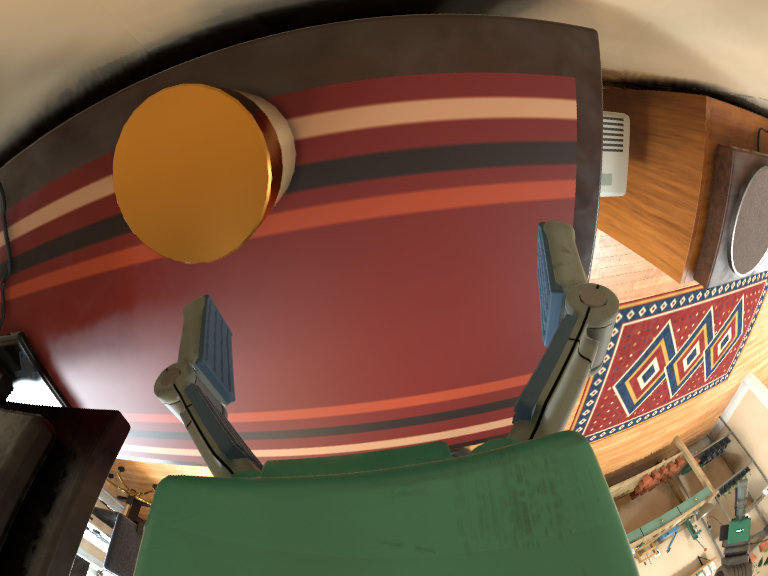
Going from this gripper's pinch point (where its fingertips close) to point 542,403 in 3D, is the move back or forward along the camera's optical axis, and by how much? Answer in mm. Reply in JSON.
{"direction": "back", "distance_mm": 67}

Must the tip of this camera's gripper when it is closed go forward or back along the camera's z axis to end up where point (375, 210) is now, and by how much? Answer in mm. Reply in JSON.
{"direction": "forward", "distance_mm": 112}

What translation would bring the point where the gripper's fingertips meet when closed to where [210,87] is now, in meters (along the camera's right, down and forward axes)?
(-0.076, -0.091, 0.000)

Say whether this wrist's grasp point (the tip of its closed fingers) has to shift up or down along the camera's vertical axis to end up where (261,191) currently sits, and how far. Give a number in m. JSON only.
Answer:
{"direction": "up", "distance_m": 0.044}

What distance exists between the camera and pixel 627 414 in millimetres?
2109

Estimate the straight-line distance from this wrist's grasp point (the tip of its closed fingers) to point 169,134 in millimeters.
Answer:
124

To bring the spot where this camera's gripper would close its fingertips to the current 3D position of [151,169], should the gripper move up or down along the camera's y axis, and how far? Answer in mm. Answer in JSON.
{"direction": "up", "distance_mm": 58}

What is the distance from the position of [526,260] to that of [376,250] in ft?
0.41

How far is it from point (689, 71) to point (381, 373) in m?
0.71

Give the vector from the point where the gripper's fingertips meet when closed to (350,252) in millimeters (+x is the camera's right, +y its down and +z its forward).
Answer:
(-20, -24, 126)

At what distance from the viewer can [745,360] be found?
84.88 inches

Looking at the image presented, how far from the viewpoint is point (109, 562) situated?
131.1cm

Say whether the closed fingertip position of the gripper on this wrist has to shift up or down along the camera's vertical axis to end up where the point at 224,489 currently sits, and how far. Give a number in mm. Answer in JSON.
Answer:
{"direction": "down", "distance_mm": 33}

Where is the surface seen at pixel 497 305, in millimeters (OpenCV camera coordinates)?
(98, 15, 285)

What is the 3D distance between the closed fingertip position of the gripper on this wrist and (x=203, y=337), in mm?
63

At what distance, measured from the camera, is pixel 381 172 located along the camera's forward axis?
0.23m

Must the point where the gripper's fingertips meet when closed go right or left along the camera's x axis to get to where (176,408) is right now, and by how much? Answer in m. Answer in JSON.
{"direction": "left", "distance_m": 0.057}

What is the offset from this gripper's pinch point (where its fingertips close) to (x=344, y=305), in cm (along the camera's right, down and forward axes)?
(-2.7, 1.6, 14.7)

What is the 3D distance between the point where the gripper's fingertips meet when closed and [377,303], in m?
0.15

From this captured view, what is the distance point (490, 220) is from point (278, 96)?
17.6 cm
